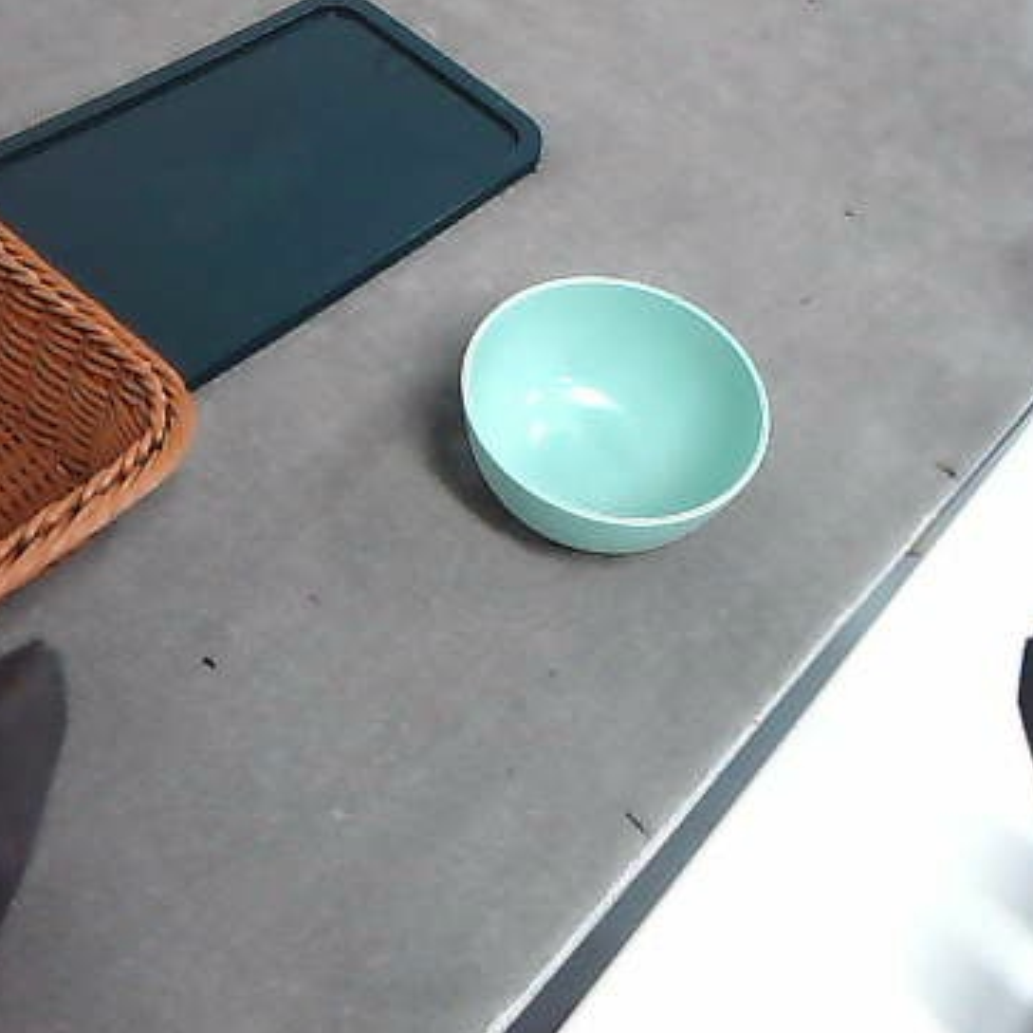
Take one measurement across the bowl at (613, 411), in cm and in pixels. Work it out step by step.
Actual size ≈ 11.5 cm
Edges: (614, 280), (614, 556)
Apparent size = 556 - 280 = 276 px
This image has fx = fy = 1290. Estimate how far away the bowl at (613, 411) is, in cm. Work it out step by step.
Depth = focal length · actual size / apparent size = 1290 · 11.5 / 276 = 53.8 cm
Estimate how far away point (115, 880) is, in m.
0.404
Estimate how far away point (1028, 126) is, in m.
0.739
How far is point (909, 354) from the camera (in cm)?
60.7
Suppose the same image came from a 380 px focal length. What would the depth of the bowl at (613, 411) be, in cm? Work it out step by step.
Depth = focal length · actual size / apparent size = 380 · 11.5 / 276 = 15.8 cm
